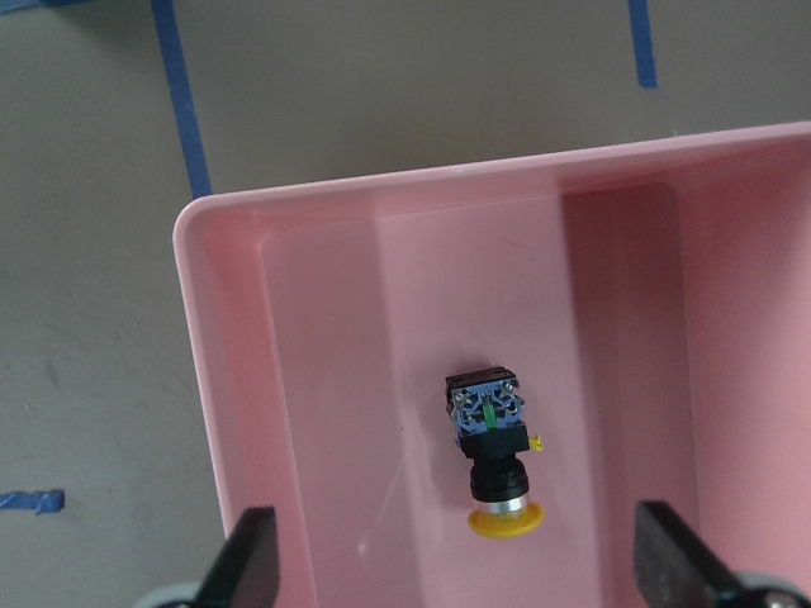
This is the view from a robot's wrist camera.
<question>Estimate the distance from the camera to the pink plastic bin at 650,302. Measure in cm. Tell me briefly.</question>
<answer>30.9 cm from the camera.</answer>
